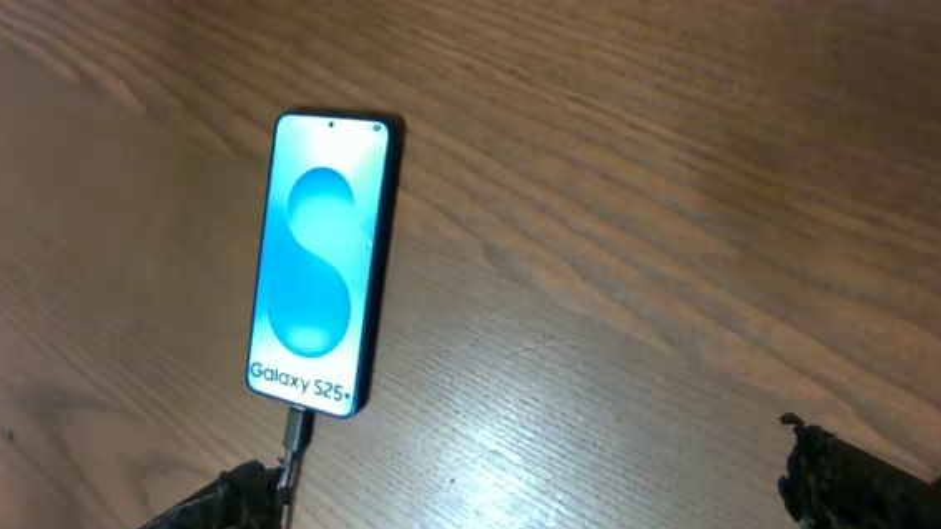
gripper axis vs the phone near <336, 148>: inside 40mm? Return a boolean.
False

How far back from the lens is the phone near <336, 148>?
281mm

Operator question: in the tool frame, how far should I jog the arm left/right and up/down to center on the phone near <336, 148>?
Left by 93mm, up by 24mm

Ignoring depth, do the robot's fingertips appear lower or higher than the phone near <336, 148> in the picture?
Lower

